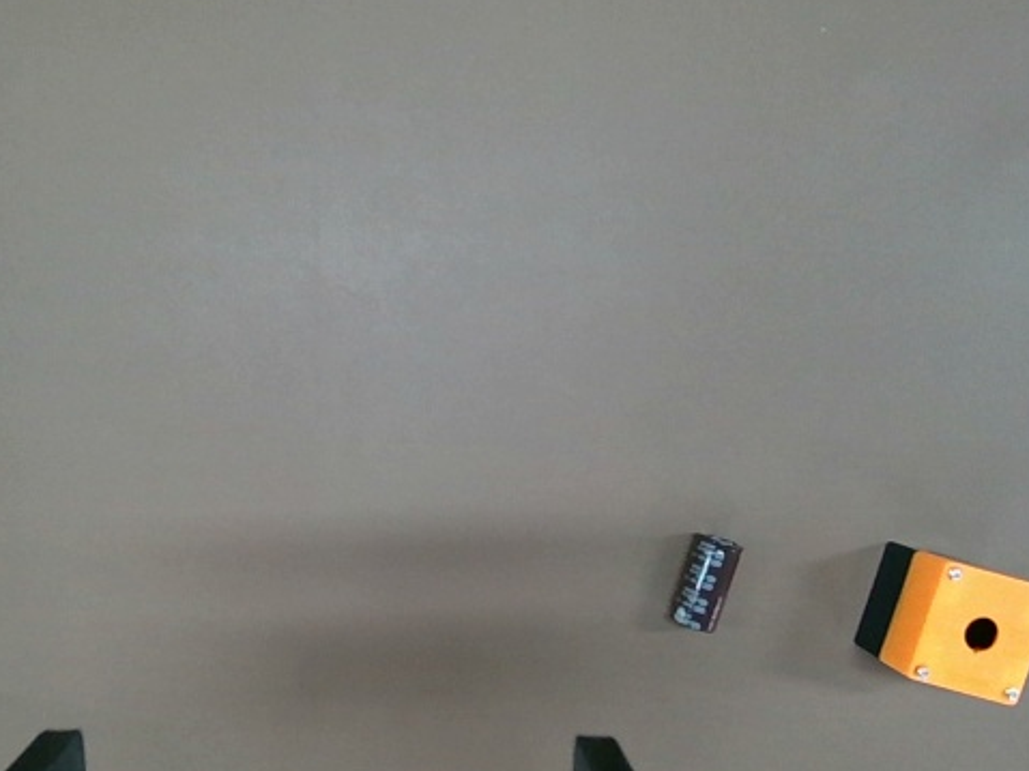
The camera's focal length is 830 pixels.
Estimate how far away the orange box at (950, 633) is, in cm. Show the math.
Real size ≈ 7.7 cm
Edges: (936, 684), (971, 565)
Apparent size = √((971 − 936)² + (684 − 565)²) = 124 px
Distance = focal length × real size ÷ apparent size = 830 × 7.7 ÷ 124 = 51.5 cm
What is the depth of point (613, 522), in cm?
56.4
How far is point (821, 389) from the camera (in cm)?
55.2
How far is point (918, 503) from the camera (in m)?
0.56
